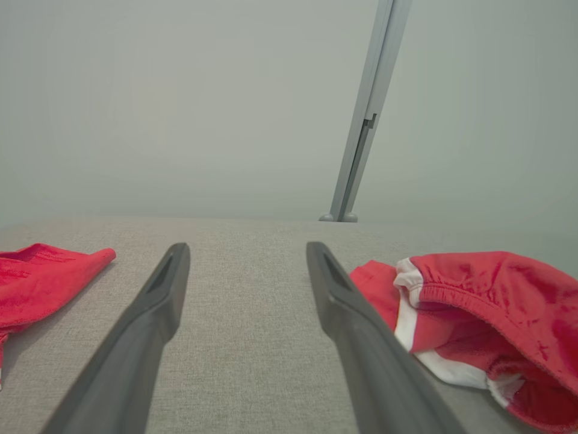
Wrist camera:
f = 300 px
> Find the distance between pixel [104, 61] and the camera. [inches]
approximately 22.1 inches
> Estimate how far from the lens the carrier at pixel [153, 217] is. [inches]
I can't tell, because I don't see any carrier.
